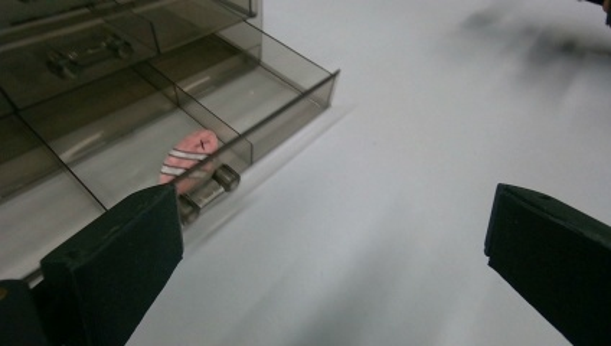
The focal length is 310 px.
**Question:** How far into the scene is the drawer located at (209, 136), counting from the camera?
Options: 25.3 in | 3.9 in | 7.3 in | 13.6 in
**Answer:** 7.3 in

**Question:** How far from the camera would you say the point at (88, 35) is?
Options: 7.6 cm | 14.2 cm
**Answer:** 14.2 cm

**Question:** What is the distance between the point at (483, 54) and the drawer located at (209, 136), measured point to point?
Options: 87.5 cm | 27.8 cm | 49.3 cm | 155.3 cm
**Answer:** 27.8 cm

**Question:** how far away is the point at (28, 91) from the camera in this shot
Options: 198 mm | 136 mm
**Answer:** 136 mm

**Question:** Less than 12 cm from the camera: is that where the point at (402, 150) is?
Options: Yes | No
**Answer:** No

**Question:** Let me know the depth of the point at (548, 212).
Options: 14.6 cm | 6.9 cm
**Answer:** 6.9 cm

